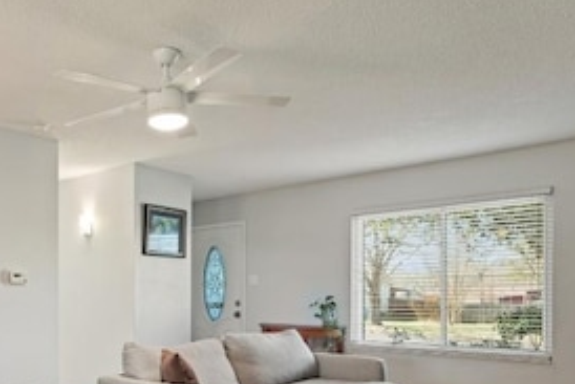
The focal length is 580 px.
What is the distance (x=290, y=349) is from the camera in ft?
14.7

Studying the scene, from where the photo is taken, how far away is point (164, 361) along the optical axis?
323 cm

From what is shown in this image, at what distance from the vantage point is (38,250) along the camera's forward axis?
432 centimetres

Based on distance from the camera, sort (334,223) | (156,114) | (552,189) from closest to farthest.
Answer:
(156,114) → (552,189) → (334,223)

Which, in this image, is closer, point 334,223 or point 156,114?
point 156,114

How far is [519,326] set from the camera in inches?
218

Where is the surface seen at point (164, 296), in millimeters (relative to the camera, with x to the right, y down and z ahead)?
(-1252, 1069, 5726)

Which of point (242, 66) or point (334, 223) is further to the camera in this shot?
point (334, 223)

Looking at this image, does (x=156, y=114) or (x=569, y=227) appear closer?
(x=156, y=114)

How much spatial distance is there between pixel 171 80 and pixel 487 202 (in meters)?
3.67

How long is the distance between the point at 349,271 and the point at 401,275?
54 cm

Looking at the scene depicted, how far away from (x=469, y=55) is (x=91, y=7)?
2008 millimetres

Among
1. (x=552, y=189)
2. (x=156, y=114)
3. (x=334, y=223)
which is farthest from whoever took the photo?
(x=334, y=223)

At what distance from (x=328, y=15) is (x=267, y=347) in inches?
93.4

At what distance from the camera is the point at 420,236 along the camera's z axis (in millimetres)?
6159

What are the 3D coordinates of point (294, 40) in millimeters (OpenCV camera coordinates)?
(2, -729, 3130)

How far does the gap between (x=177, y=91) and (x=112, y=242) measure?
3.02m

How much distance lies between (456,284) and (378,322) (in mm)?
872

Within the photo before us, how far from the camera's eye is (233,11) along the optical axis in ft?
9.03

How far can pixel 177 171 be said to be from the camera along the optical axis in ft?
19.7

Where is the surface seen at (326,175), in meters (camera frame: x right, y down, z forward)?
(0.36, -0.14, 6.52)

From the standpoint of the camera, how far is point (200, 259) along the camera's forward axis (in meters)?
7.46

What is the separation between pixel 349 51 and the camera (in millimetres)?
3326
